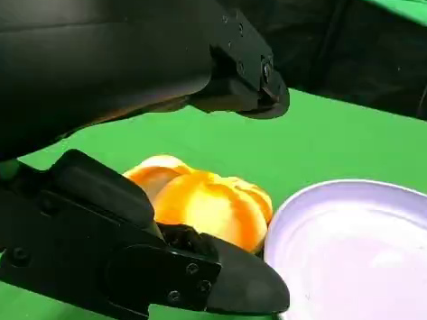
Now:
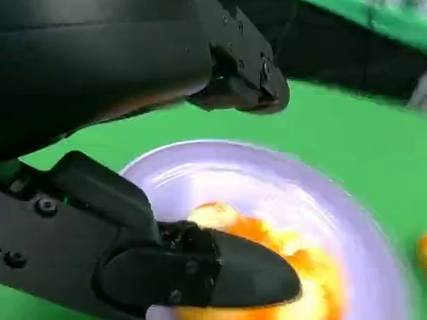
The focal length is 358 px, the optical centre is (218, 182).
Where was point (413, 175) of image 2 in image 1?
out of view
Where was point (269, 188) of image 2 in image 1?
out of view
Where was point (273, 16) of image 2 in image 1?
[422, 55]
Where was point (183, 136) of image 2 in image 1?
[337, 174]
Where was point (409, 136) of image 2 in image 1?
out of view
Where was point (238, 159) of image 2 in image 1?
[399, 204]
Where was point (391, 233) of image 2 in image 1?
out of view
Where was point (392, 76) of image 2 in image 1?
out of view
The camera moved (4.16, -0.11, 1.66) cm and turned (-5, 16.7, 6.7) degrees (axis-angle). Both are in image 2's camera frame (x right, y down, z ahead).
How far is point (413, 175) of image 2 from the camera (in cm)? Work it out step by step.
In image 1: out of view, so can't triangulate
Estimated depth ≈ 39.7 cm
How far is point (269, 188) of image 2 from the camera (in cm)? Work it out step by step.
In image 1: out of view, so can't triangulate
Estimated depth ≈ 30.3 cm
